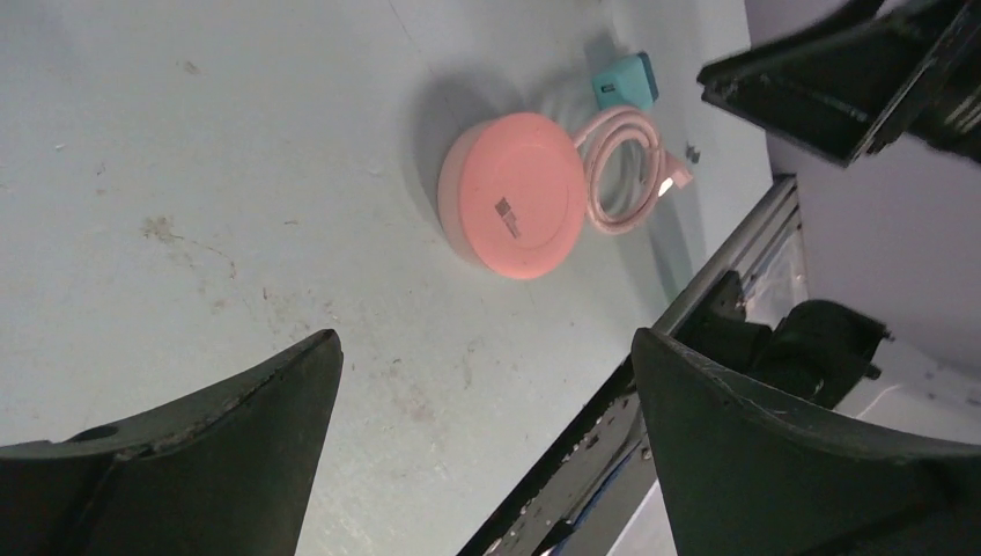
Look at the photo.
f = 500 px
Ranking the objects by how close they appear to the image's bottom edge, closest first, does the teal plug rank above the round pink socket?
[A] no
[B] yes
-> A
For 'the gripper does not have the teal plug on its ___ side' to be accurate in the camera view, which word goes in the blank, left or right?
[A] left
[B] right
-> A
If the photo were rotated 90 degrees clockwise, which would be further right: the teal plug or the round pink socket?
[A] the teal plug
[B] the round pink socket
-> A
